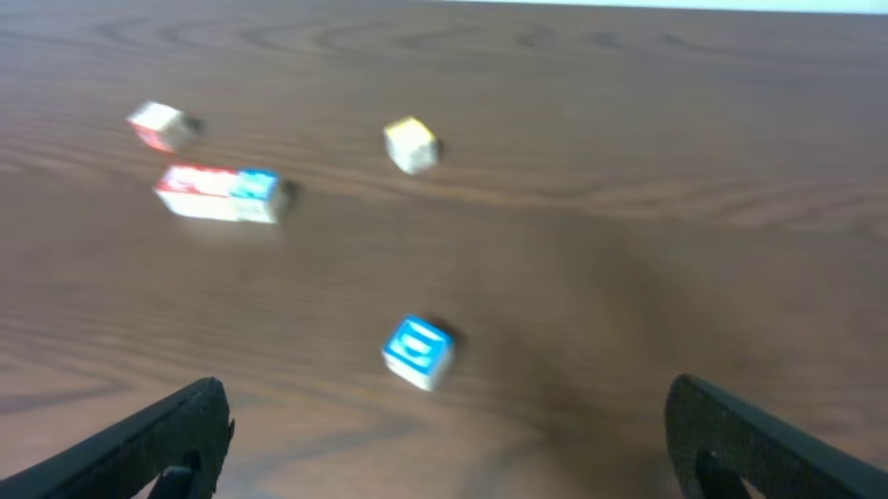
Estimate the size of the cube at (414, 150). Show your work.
Physical span ≈ 4.6 cm
Edge pixels: (400, 121), (424, 169)
Apparent span = √((424 − 400)² + (169 − 121)²) = 54 px
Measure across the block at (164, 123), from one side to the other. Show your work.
Physical span ≈ 4.4 cm
Edge pixels: (146, 143), (178, 110)
Apparent span = √((178 − 146)² + (143 − 110)²) = 46 px
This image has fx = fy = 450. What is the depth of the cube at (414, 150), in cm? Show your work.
Depth = focal length × physical span / apparent span = 450 × 4.6 / 54 = 38.3 cm
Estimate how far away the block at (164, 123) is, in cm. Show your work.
Depth = focal length × physical span / apparent span = 450 × 4.4 / 46 = 43.0 cm
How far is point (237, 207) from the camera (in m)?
0.36
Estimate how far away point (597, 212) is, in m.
0.36
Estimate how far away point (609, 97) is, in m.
0.45
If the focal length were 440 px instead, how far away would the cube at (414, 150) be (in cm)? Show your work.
Depth = focal length × physical span / apparent span = 440 × 4.6 / 54 = 37.5 cm
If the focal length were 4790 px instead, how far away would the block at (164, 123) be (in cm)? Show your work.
Depth = focal length × physical span / apparent span = 4790 × 4.4 / 46 = 458.2 cm
